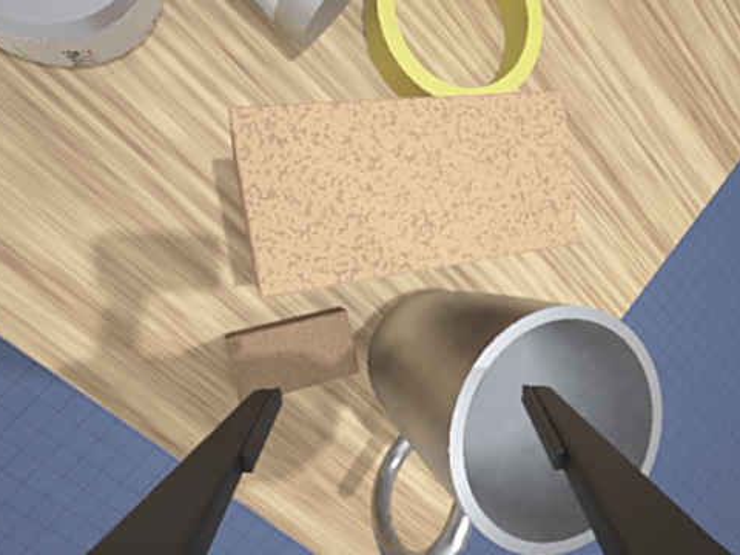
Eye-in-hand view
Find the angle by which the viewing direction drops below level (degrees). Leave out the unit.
75
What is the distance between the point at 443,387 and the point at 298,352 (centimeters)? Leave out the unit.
9
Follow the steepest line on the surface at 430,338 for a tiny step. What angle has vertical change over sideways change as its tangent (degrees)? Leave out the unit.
89
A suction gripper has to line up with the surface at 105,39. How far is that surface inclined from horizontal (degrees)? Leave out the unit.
90
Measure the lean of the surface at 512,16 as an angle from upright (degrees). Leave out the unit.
0
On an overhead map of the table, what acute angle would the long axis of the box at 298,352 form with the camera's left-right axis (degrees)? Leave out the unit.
11
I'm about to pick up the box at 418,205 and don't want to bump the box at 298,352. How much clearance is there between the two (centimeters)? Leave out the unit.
2
